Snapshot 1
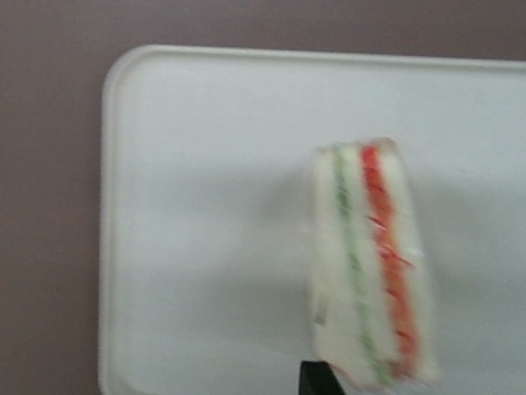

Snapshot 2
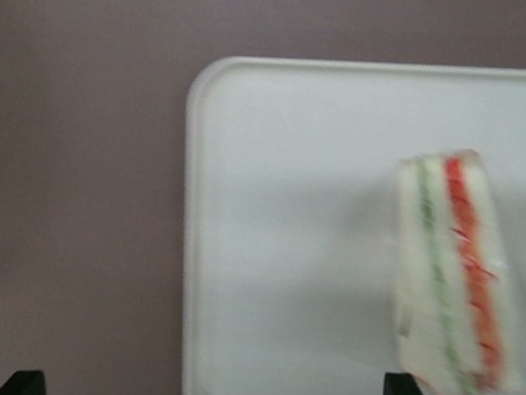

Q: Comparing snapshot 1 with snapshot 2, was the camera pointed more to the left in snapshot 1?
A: no
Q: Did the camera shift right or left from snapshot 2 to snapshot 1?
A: right
